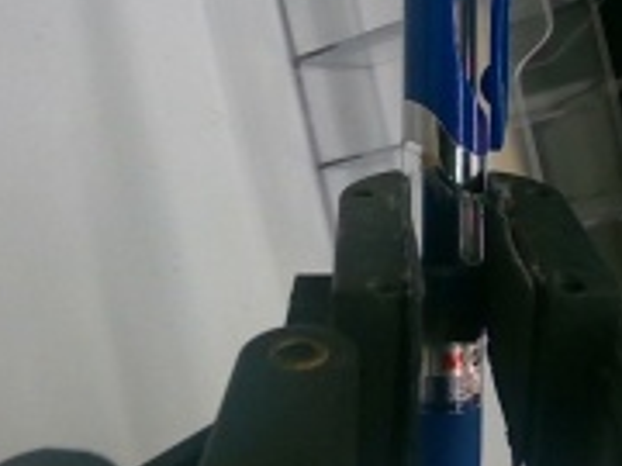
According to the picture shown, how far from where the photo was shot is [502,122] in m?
0.085

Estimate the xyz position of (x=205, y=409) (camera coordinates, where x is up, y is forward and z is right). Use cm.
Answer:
(-5.1, 22.4, -3.0)

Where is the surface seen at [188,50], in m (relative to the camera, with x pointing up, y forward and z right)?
(0.059, 0.241, -0.039)

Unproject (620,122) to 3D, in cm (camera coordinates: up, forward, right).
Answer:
(4.2, 27.2, 11.7)

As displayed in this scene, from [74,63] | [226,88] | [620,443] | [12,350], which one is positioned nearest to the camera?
[620,443]

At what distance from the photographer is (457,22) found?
8.0 centimetres

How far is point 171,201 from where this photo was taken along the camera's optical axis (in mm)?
226

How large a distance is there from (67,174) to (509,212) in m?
0.143

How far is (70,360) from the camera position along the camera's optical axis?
192mm

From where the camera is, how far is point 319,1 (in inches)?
11.13

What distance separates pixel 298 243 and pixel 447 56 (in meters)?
0.191

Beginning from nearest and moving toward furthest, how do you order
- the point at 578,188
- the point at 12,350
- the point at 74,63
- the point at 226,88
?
1. the point at 12,350
2. the point at 74,63
3. the point at 226,88
4. the point at 578,188

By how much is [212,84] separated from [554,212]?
178 millimetres

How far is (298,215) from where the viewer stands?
0.272m

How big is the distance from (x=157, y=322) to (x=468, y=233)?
0.144 meters

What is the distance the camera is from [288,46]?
283 millimetres

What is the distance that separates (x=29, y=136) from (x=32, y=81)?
0.015 m

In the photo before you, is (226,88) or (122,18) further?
(226,88)

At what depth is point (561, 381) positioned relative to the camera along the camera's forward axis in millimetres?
72

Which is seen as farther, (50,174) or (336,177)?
(336,177)

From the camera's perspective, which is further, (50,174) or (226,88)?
(226,88)

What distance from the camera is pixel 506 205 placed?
86 mm

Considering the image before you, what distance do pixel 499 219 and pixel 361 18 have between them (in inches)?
8.57
